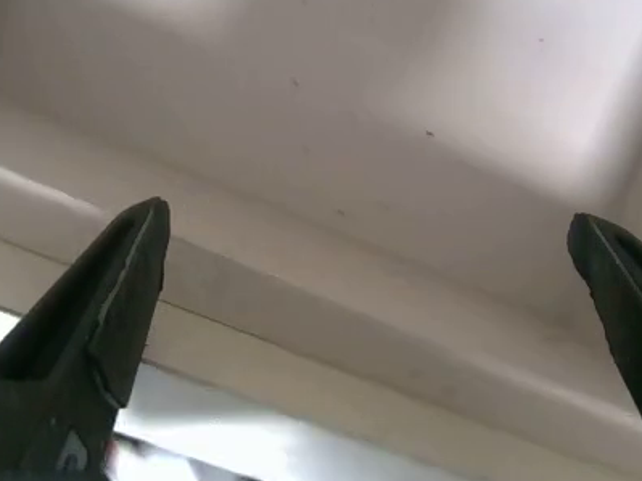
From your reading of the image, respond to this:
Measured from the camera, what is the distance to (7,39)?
0.824 feet

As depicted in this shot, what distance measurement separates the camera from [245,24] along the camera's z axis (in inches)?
10.05

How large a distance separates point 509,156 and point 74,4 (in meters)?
0.23

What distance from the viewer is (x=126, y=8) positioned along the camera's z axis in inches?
9.89

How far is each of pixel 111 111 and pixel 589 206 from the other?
9.80 inches

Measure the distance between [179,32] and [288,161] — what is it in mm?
80

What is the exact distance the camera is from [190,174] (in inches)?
10.54

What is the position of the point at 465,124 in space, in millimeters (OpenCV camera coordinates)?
(74, -59, 268)

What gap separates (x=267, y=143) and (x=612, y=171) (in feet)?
0.59

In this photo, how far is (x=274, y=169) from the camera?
0.27m

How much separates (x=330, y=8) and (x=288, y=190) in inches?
3.57

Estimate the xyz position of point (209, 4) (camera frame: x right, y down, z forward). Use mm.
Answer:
(-53, -112, 253)

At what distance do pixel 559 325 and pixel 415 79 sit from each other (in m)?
0.14

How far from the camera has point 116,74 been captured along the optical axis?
257mm

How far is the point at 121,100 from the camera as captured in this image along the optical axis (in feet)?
0.85

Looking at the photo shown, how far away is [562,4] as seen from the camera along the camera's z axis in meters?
0.26

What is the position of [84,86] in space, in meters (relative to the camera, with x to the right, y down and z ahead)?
(-0.114, -0.074, 0.257)

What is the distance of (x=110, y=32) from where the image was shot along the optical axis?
0.25 metres
